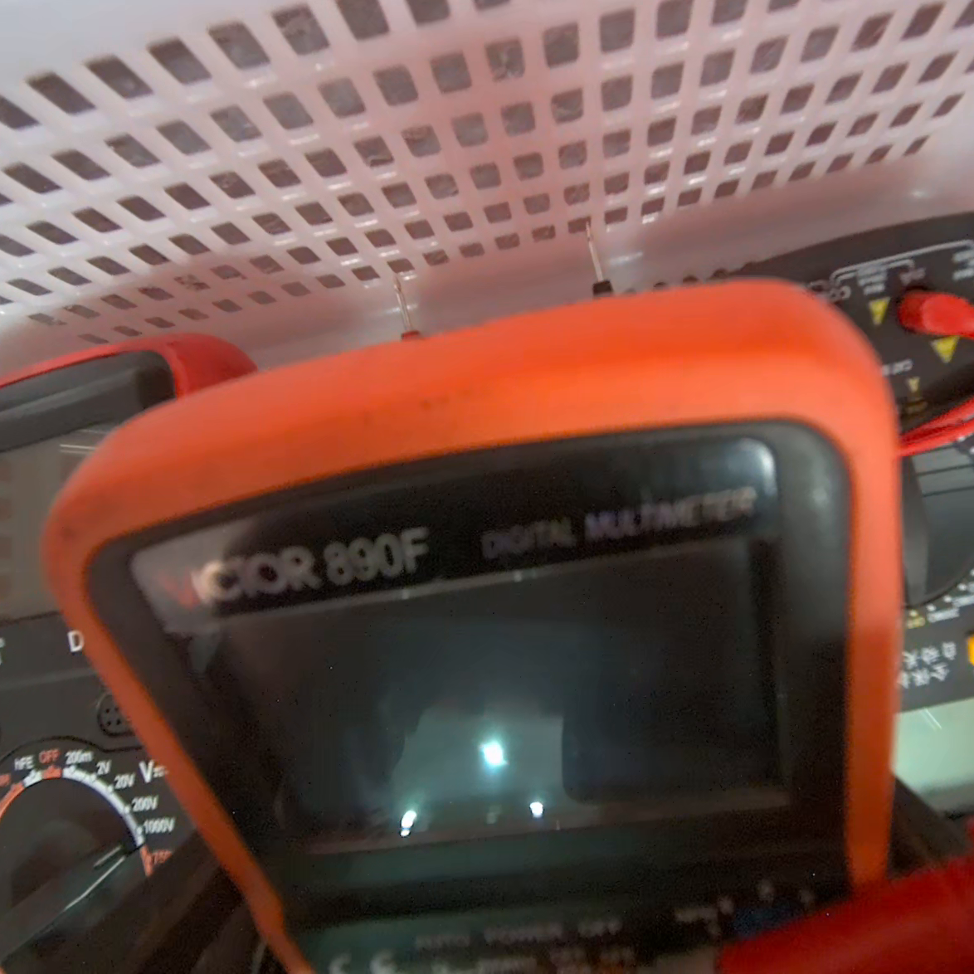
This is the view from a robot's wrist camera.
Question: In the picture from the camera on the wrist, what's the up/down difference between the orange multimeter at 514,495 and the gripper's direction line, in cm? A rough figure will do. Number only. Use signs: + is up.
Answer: 6

